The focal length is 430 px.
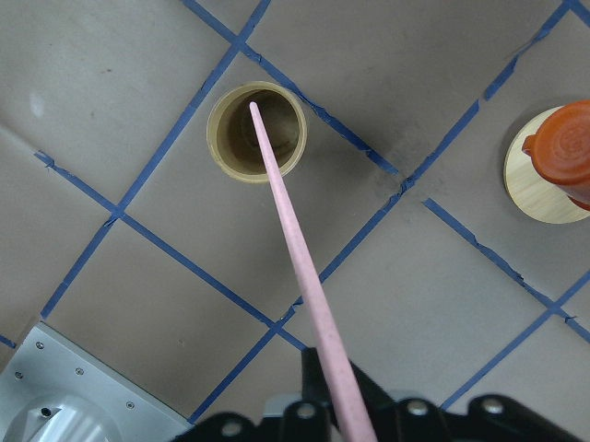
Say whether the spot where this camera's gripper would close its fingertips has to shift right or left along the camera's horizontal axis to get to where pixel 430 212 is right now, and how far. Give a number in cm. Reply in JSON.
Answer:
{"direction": "right", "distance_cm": 13.8}

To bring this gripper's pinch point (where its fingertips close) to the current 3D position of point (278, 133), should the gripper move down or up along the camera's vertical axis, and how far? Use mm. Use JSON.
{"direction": "up", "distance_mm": 152}

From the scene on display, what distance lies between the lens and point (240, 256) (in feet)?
1.68

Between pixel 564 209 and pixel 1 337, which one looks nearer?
pixel 564 209

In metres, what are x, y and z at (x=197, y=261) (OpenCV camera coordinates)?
(-0.125, 0.052, 0.517)

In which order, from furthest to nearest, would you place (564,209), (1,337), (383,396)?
(1,337), (564,209), (383,396)

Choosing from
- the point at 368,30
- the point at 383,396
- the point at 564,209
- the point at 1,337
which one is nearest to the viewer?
the point at 383,396

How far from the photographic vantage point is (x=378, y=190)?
0.48 metres

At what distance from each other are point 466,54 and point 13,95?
0.49 m

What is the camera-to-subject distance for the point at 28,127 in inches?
18.97

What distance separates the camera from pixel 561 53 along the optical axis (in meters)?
0.43

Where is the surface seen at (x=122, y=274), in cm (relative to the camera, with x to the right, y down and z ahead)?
(-22.0, 7.0, 52.6)

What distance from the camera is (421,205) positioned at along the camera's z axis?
48.5 centimetres

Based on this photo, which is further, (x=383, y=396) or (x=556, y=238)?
(x=556, y=238)

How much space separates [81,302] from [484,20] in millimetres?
567

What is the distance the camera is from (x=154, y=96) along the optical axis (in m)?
0.47

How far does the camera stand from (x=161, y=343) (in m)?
0.55

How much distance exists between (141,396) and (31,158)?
331mm

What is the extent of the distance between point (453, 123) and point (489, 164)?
6.2 cm

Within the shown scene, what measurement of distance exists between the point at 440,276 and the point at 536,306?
12.4 cm

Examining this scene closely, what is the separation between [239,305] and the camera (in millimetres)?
531

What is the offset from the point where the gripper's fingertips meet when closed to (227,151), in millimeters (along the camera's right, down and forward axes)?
(-77, -120, 225)

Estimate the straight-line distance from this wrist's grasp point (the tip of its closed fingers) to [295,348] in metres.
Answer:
0.40

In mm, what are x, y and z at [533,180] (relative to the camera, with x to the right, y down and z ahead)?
(251, -41, 459)

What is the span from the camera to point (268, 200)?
19.36 inches

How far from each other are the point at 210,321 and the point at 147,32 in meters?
0.34

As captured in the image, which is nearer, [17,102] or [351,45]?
[351,45]
